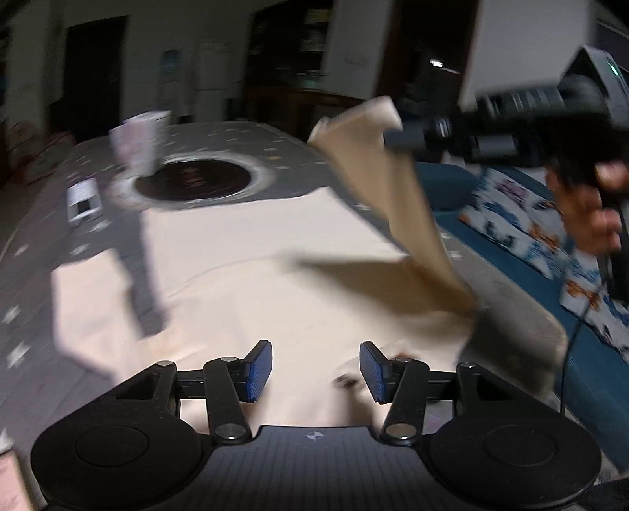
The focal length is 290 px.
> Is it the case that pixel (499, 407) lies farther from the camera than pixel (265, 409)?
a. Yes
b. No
b.
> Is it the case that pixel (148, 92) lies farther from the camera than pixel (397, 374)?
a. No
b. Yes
b.
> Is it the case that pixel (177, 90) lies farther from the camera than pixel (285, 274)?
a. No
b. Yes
b.
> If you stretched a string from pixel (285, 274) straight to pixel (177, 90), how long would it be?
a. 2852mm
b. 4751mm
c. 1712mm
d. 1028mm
b.
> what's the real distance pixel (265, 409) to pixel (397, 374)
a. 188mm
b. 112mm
b.
